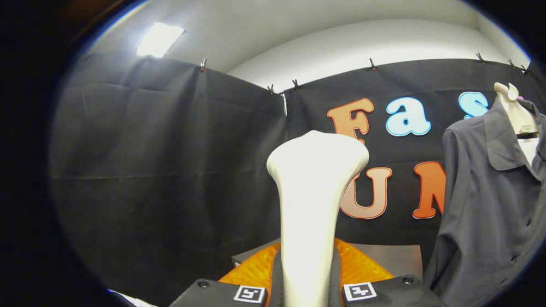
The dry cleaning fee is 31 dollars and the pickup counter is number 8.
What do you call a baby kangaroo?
A joey
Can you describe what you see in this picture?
My gripper with orange fingers is holding a white object that looks like a garment steamer, with a dark grey shirt hanging on the right and large colourful letters on a black curtain behind.
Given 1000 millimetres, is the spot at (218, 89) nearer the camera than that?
Yes
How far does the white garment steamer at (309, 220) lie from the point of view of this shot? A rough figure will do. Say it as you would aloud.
One hundred seven millimetres
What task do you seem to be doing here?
Probably steaming a hanging shirt
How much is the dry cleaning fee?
31 dollars
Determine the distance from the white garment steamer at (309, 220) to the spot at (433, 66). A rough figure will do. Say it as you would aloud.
One thousand one hundred forty-four millimetres
